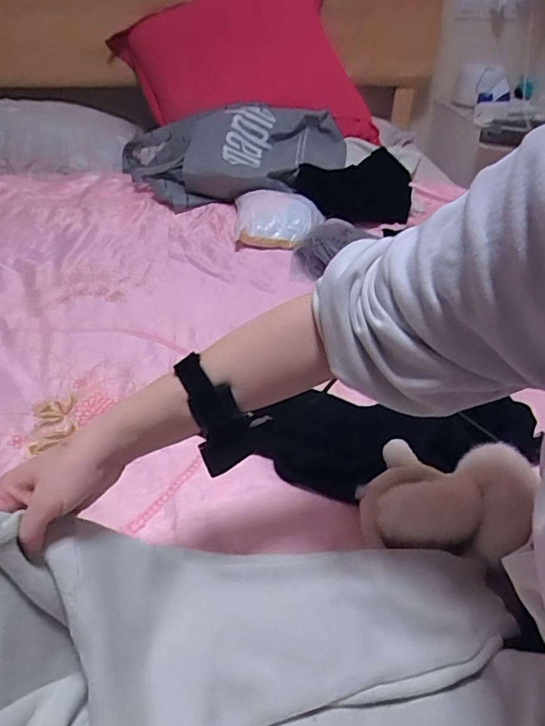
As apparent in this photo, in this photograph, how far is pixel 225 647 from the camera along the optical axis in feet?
1.372

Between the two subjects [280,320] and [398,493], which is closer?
[280,320]

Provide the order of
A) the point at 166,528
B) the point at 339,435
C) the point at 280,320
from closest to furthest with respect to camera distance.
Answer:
the point at 280,320, the point at 166,528, the point at 339,435

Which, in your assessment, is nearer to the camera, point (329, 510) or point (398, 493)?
point (398, 493)

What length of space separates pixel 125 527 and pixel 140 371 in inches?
10.41

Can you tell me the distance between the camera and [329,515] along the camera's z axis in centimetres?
58.2

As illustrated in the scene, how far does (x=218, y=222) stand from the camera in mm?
1206

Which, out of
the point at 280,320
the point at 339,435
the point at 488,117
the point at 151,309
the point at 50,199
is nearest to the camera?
the point at 280,320

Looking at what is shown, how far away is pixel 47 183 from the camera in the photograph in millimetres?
1338

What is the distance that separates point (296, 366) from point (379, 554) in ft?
0.754

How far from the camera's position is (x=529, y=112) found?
5.741 ft

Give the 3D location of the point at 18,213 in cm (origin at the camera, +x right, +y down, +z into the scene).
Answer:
(-61.9, -36.5, 119.5)

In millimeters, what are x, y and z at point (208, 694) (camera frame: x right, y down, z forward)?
(-51, 264, 391)

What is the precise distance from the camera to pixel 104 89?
1804 millimetres

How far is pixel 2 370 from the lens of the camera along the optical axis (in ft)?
2.470

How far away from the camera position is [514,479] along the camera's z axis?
1.642 ft

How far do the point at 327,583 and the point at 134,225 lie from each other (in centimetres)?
95.6

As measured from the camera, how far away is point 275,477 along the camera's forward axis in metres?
0.611

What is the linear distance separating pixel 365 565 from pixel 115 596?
0.774 ft

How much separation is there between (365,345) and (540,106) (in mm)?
1946

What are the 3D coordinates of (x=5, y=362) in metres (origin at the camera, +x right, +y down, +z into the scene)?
(-0.418, -0.001, 0.769)

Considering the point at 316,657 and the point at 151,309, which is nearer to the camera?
the point at 316,657

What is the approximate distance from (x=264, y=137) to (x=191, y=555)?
1146mm
